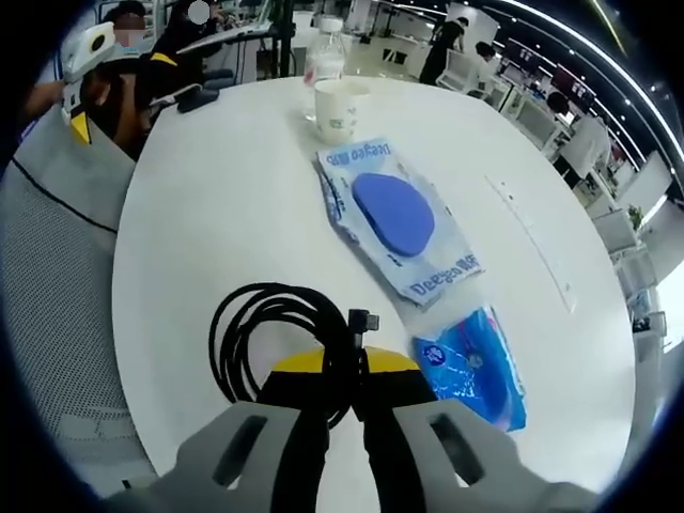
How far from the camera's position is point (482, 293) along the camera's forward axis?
0.215 meters

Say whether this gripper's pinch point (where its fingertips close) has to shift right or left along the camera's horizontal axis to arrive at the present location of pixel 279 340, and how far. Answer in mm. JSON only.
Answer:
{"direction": "left", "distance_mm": 63}

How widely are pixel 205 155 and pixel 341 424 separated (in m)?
0.356

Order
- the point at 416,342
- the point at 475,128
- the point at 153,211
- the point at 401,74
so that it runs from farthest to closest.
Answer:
the point at 401,74 → the point at 475,128 → the point at 153,211 → the point at 416,342

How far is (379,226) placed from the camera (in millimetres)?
222

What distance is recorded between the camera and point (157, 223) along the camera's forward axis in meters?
0.193

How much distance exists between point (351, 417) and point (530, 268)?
11.96 inches

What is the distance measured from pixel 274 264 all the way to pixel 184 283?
3.59 inches

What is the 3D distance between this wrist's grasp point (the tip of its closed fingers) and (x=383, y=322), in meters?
0.061

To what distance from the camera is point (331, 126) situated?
0.873ft

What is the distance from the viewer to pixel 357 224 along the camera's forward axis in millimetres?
225

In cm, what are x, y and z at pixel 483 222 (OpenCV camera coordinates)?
(19.2, -4.1, 27.1)

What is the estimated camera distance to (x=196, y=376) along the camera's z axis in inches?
5.24

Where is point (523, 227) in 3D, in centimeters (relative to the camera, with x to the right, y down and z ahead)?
(29.5, -4.2, 28.9)

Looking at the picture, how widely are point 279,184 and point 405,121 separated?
11.77 inches

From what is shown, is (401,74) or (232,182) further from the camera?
(401,74)

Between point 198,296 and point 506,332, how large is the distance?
315mm

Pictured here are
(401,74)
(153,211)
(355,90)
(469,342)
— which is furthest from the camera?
(401,74)

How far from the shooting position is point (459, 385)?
15.0cm

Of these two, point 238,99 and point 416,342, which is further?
point 238,99

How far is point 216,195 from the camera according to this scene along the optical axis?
0.737 ft

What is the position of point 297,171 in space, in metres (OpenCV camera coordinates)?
(-0.058, -0.099, 0.260)

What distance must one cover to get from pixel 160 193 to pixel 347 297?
0.269m

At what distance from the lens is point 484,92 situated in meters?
1.910

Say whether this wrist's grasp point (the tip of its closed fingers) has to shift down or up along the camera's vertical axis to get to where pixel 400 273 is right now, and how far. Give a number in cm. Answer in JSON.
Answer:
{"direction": "up", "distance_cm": 3.7}

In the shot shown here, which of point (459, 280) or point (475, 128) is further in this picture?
point (475, 128)

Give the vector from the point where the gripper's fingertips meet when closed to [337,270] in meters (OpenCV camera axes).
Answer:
(-0.019, -0.039, 0.075)
